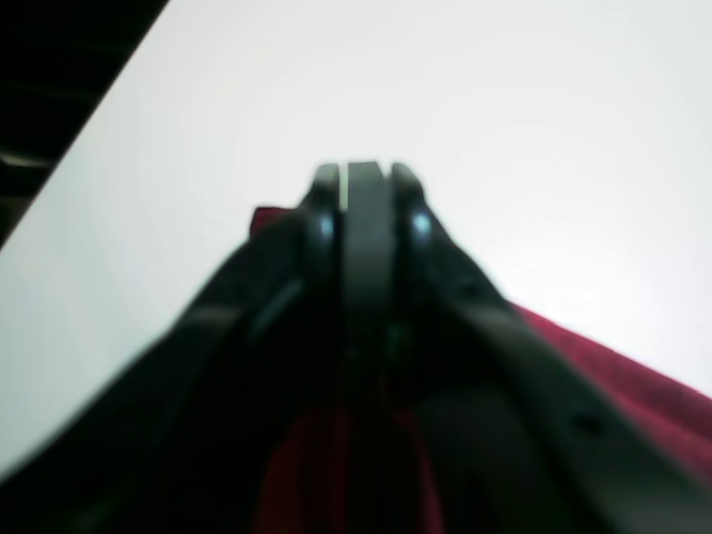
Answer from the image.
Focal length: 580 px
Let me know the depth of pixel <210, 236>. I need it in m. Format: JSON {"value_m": 0.218}
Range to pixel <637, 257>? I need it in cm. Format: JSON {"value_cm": 19.2}
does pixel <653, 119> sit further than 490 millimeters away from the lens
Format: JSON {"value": false}
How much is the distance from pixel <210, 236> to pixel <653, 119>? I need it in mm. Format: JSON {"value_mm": 173}
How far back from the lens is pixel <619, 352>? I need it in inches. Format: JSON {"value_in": 7.1}
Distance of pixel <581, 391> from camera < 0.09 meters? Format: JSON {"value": true}
